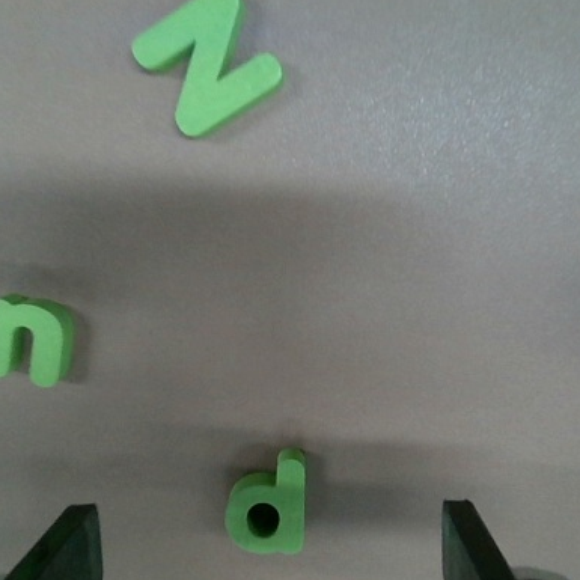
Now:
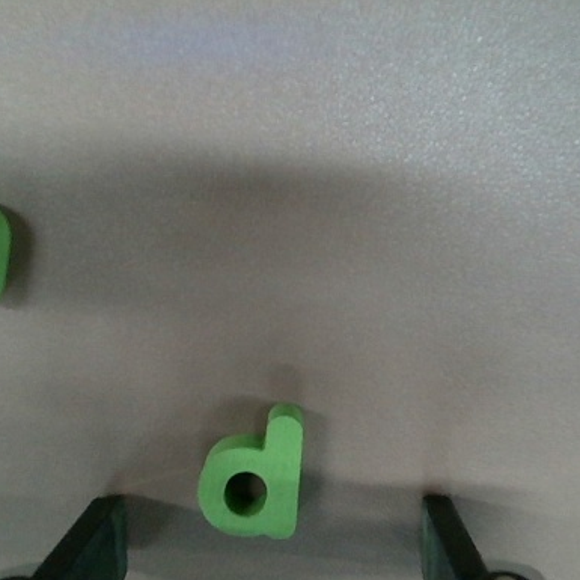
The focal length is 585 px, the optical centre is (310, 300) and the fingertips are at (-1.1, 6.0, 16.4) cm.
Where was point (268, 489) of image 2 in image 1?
[280, 515]
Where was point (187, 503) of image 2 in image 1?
[217, 531]
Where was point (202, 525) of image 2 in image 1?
[230, 548]
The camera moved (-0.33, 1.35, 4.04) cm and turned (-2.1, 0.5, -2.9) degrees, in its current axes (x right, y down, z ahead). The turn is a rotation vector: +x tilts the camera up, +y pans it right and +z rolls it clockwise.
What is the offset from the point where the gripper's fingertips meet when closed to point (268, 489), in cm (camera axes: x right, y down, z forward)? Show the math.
In image 1: (280, 515)
Lens distortion: small
Without the rotation = (280, 515) rotated by (2.1, -0.5, 2.9) degrees = (265, 489)
Disparity in x = 265 - 268 = -3 px, too small to triangulate
Depth by eye: about 13.5 cm
Right of the camera = (x - centre x) * depth / focal length = (268 - 310) * 13.5 / 585 = -1.0 cm
Down from the camera = (y - centre y) * depth / focal length = (489 - 300) * 13.5 / 585 = 4.4 cm
From the fingertips = (right, down, depth) - fingertips = (-1.0, 4.4, 13.5) - (-1.1, 6.0, 16.4) = (0.1, -1.6, -2.9) cm
Between the fingers? no
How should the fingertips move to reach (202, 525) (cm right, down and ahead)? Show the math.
In image 1: (230, 548)
Lens distortion: small, but the parallax is too slight for a reliable depth
Depth by eye: about 14.7 cm
Right of the camera = (x - centre x) * depth / focal length = (202 - 310) * 14.7 / 585 = -2.7 cm
Down from the camera = (y - centre y) * depth / focal length = (525 - 300) * 14.7 / 585 = 5.7 cm
From the fingertips = (right, down, depth) - fingertips = (-2.7, 5.7, 14.7) - (-1.1, 6.0, 16.4) = (-1.6, -0.3, -1.7) cm
Between the fingers? yes
